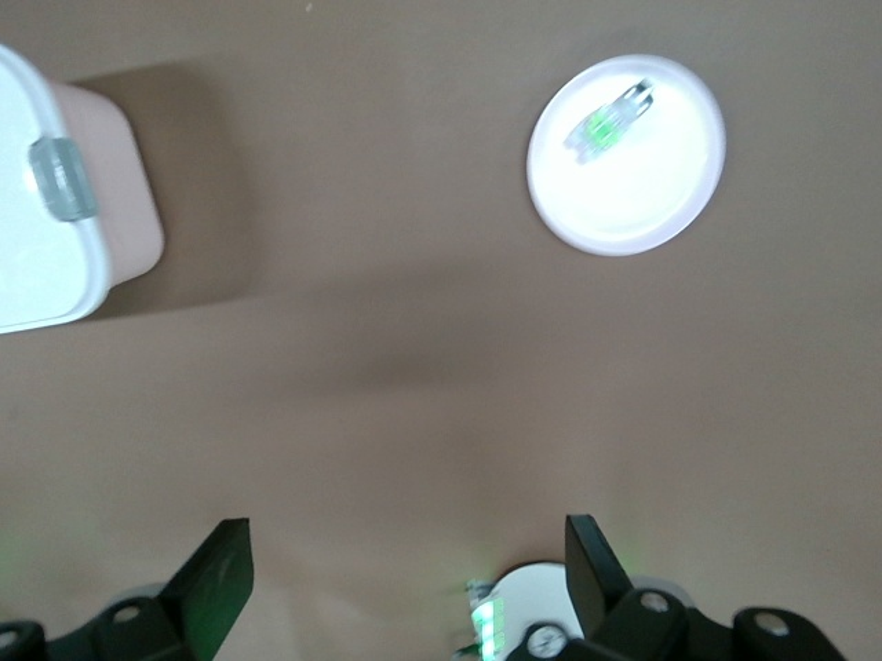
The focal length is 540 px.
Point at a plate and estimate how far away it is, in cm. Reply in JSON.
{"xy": [623, 203], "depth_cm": 54.6}
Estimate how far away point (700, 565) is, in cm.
66.7
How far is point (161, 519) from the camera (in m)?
0.738
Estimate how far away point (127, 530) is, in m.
0.751
